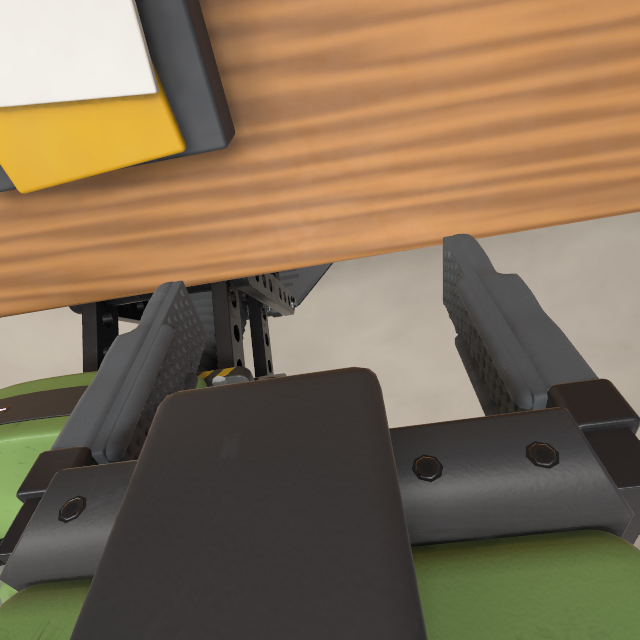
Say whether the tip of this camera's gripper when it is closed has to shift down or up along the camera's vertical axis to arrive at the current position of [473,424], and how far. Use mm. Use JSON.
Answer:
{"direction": "down", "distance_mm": 29}

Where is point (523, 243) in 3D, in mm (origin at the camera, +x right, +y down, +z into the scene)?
(653, -246, 1329)

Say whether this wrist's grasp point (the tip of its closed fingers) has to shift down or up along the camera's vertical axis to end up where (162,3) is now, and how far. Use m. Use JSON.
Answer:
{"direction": "up", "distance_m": 0.187}

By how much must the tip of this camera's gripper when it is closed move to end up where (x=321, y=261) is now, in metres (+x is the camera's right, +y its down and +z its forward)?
(0.003, -0.048, 0.264)

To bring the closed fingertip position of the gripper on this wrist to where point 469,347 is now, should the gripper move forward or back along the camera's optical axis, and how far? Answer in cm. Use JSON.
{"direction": "back", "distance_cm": 2.7}

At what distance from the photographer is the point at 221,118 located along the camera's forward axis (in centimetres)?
30.4

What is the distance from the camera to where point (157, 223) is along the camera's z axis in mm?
393

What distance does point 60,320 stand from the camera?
1472mm

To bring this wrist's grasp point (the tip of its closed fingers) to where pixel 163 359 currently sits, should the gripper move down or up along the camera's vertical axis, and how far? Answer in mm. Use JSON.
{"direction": "down", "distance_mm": 23}

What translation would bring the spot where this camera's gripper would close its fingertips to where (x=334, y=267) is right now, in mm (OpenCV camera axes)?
(49, -162, 1209)

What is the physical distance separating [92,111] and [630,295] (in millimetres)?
1714

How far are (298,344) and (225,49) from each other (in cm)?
128.1

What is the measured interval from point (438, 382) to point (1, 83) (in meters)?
1.635

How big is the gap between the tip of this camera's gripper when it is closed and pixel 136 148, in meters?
0.225

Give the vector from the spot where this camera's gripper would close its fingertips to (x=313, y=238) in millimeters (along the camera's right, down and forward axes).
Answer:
(-5, -68, 247)

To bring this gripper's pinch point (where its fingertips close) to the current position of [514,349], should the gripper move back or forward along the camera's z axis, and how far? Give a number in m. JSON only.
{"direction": "back", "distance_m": 0.061}

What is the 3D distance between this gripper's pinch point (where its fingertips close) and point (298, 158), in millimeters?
240

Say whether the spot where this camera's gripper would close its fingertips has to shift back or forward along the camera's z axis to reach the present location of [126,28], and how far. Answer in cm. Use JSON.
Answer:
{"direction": "forward", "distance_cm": 9.4}

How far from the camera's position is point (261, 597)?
0.036 metres

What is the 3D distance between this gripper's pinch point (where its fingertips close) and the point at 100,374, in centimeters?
7.8
